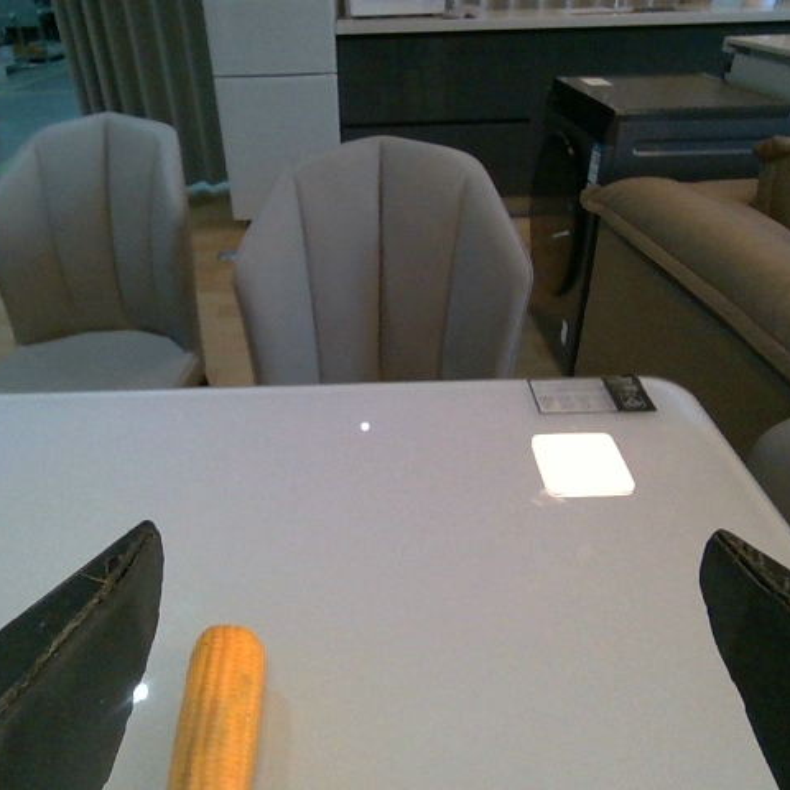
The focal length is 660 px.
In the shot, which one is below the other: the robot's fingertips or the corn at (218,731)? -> the corn at (218,731)
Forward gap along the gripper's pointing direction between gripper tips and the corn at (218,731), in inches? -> approximately 6.0 in
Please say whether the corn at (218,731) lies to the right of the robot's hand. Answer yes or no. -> no
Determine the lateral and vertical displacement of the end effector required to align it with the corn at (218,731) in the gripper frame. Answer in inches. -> left 3.9 in; down 11.0 in
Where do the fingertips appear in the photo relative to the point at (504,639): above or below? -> above
